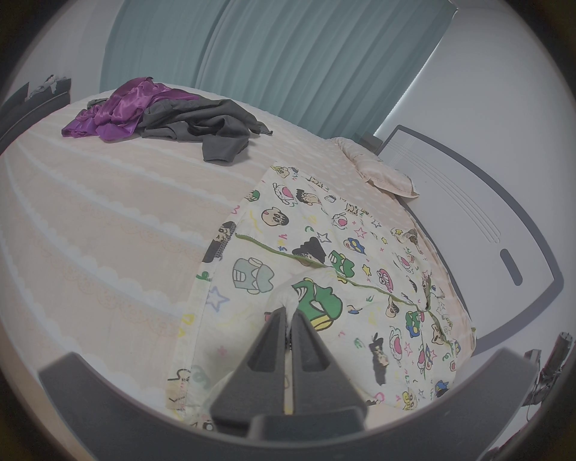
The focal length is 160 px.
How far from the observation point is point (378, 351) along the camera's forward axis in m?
0.14

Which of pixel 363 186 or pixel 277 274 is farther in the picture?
pixel 363 186

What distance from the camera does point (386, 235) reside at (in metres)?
0.36

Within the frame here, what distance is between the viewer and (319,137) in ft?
3.32

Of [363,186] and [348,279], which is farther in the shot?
[363,186]

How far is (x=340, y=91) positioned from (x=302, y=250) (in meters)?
1.57

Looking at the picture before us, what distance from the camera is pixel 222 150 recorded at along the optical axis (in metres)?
0.26

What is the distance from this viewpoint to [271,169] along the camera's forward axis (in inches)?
12.63

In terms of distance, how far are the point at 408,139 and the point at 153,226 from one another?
140.7cm

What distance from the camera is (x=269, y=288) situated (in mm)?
160

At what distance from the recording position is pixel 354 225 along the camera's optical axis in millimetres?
329

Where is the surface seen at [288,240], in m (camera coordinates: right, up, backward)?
(0.000, -0.013, -0.212)

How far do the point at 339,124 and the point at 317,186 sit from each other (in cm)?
138.0

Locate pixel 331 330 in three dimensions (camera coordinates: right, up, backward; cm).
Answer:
(4.3, -9.9, -13.5)

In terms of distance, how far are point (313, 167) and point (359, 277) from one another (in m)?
0.38

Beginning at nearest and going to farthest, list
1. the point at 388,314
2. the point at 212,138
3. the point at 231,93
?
the point at 388,314 < the point at 212,138 < the point at 231,93

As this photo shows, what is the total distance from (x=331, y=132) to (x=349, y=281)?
158.9 centimetres

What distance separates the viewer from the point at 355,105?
114.4cm

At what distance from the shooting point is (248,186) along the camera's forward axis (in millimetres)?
259

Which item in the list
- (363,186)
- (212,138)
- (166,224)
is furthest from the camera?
(363,186)

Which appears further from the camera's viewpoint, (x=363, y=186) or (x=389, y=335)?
(x=363, y=186)

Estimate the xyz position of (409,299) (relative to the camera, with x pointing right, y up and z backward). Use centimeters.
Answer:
(23.6, -13.5, -23.7)

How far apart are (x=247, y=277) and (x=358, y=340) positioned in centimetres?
14.0
